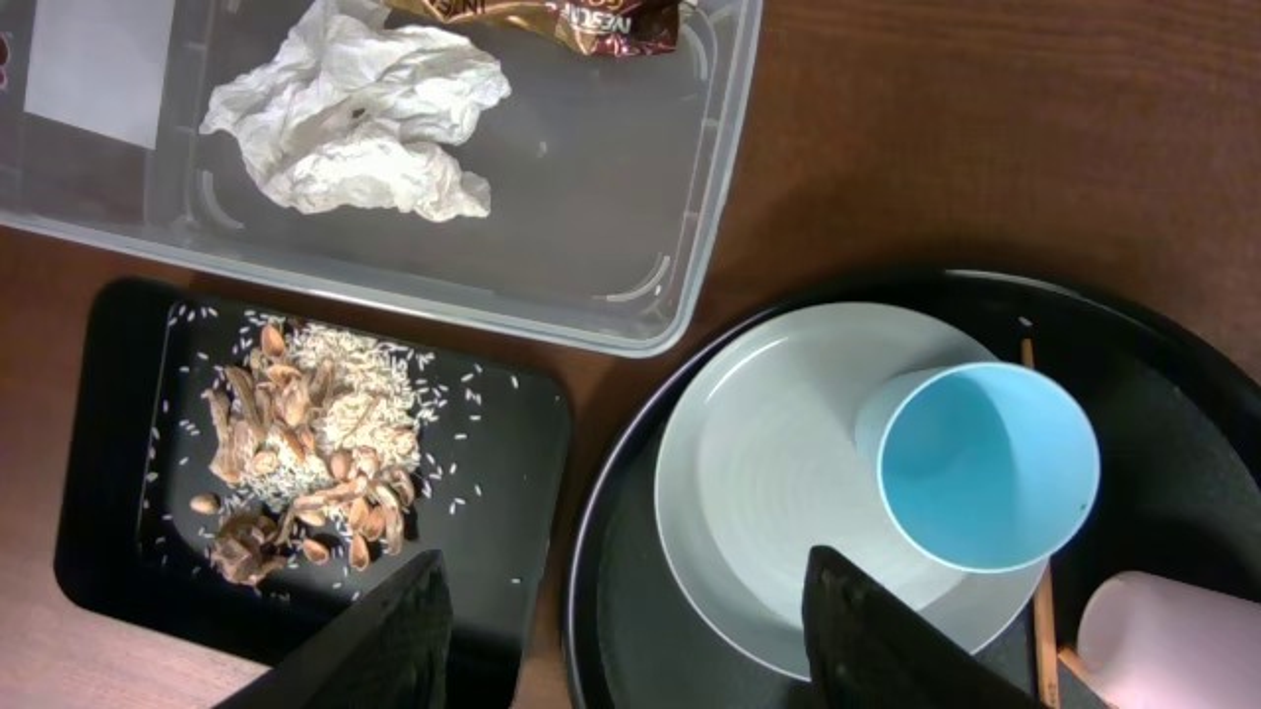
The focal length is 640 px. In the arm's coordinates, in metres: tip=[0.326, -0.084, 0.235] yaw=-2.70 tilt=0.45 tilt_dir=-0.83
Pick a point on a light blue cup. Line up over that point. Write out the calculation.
Light blue cup: at (974, 434)
Where the gripper would land: (693, 413)
Offset right in the picture ≈ 0.127 m
Offset up in the picture ≈ -0.003 m
Picture right, in the arm's axes = (cos(yaw), sin(yaw)) = (cos(-2.70), sin(-2.70)) = (-0.904, -0.427)
Picture up, in the arm's axes = (-sin(yaw), cos(yaw)) = (0.427, -0.904)
Move = offset right × picture right + offset up × picture up = 0.127 × (-0.904, -0.427) + (-0.003) × (0.427, -0.904) = (-0.116, -0.052) m
Target = tip + move = (0.326, -0.084) + (-0.116, -0.052) = (0.210, -0.136) m
Distance to move = √((-0.116)² + (-0.052)²) = 0.127 m
Lined up to begin with (within 0.02 m)? 0.127 ≥ 0.02, so no
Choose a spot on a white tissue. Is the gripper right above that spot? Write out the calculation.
White tissue: at (369, 91)
Where the gripper would land: (693, 413)
Offset right in the picture ≈ -0.169 m
Offset up in the picture ≈ 0.163 m
Picture right, in the arm's axes = (cos(yaw), sin(yaw)) = (cos(-2.70), sin(-2.70)) = (-0.904, -0.427)
Picture up, in the arm's axes = (-sin(yaw), cos(yaw)) = (0.427, -0.904)
Move = offset right × picture right + offset up × picture up = -0.169 × (-0.904, -0.427) + 0.163 × (0.427, -0.904) = (0.222, -0.075) m
Target = tip + move = (0.326, -0.084) + (0.222, -0.075) = (0.548, -0.159) m
Distance to move = √(0.222² + (-0.075)²) = 0.234 m
Lined up (within 0.02 m)? 0.234 ≥ 0.02, so no
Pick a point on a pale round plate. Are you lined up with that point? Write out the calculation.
Pale round plate: at (769, 493)
Where the gripper would land: (693, 413)
Offset right in the picture ≈ 0.039 m
Offset up in the picture ≈ -0.043 m
Picture right, in the arm's axes = (cos(yaw), sin(yaw)) = (cos(-2.70), sin(-2.70)) = (-0.904, -0.427)
Picture up, in the arm's axes = (-sin(yaw), cos(yaw)) = (0.427, -0.904)
Move = offset right × picture right + offset up × picture up = 0.039 × (-0.904, -0.427) + (-0.043) × (0.427, -0.904) = (-0.054, 0.022) m
Target = tip + move = (0.326, -0.084) + (-0.054, 0.022) = (0.272, -0.062) m
Distance to move = √((-0.054)² + 0.022²) = 0.058 m
Lined up (within 0.02 m)? 0.058 ≥ 0.02, so no
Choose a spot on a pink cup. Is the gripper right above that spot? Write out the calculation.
Pink cup: at (1167, 633)
Where the gripper would land: (693, 413)
Offset right in the picture ≈ 0.199 m
Offset up in the picture ≈ -0.082 m
Picture right, in the arm's axes = (cos(yaw), sin(yaw)) = (cos(-2.70), sin(-2.70)) = (-0.904, -0.427)
Picture up, in the arm's axes = (-sin(yaw), cos(yaw)) = (0.427, -0.904)
Move = offset right × picture right + offset up × picture up = 0.199 × (-0.904, -0.427) + (-0.082) × (0.427, -0.904) = (-0.215, -0.011) m
Target = tip + move = (0.326, -0.084) + (-0.215, -0.011) = (0.111, -0.095) m
Distance to move = √((-0.215)² + (-0.011)²) = 0.215 m
Lined up (within 0.02 m)? 0.215 ≥ 0.02, so no
